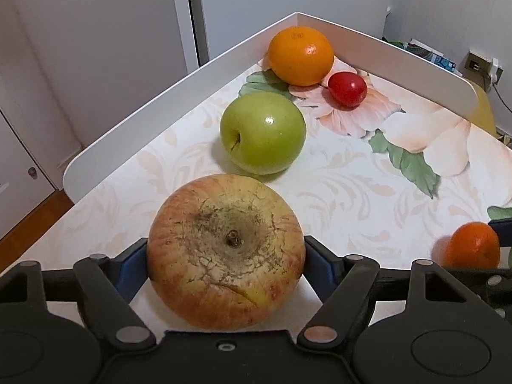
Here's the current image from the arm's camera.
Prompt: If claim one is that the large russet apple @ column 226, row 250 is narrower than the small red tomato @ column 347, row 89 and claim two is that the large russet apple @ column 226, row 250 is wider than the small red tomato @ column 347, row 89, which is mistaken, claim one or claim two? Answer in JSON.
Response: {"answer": "claim one"}

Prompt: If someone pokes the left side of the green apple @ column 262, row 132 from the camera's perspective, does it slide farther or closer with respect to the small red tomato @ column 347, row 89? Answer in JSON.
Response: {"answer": "closer"}

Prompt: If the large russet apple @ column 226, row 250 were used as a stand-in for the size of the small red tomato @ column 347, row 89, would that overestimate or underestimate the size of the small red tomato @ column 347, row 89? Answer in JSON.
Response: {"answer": "overestimate"}

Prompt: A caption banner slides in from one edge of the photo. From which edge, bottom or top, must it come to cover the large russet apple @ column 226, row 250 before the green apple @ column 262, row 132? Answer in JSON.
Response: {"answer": "bottom"}

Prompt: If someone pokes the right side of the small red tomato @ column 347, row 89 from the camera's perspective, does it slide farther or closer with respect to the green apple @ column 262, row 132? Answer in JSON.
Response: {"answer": "closer"}

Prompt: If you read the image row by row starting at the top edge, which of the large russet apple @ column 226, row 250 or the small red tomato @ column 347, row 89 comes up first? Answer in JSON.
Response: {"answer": "the small red tomato"}

